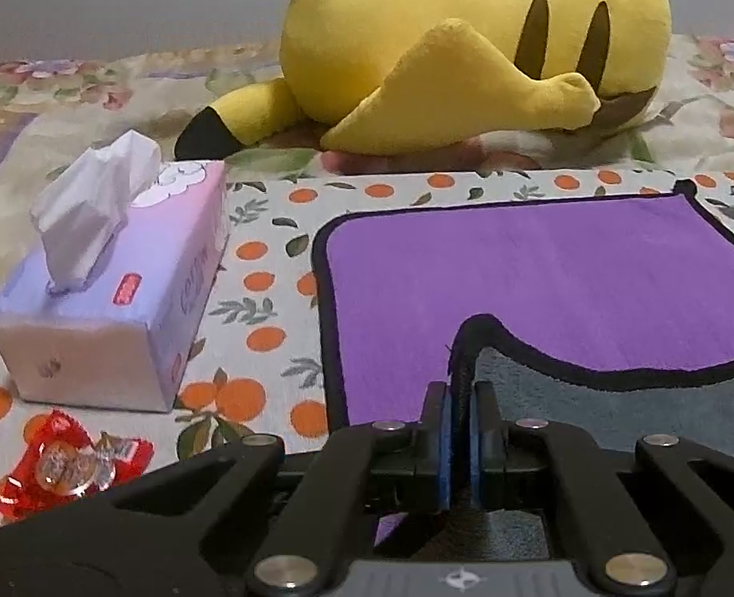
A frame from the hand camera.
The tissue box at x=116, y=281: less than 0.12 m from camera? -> Nope.
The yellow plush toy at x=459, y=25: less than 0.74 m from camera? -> Yep.
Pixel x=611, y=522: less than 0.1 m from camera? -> Yep.
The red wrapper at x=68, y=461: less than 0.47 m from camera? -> Yep.
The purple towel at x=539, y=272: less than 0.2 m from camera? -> Nope.
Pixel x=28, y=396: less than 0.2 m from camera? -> Nope.
